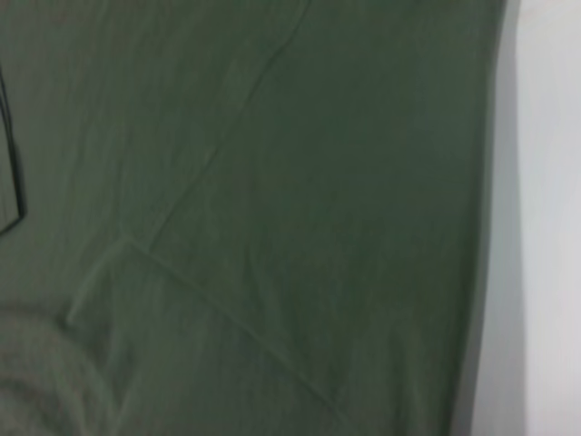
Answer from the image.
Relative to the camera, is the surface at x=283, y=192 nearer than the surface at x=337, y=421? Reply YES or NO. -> NO.
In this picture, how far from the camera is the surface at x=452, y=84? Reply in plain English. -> In this image, the depth of the surface at x=452, y=84 is roughly 21 cm.
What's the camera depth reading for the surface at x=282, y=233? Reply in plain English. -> The distance from the camera to the surface at x=282, y=233 comes out to 24 cm.
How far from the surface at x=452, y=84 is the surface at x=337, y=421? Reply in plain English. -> The 3D distance between the surface at x=337, y=421 and the surface at x=452, y=84 comes to 14 cm.
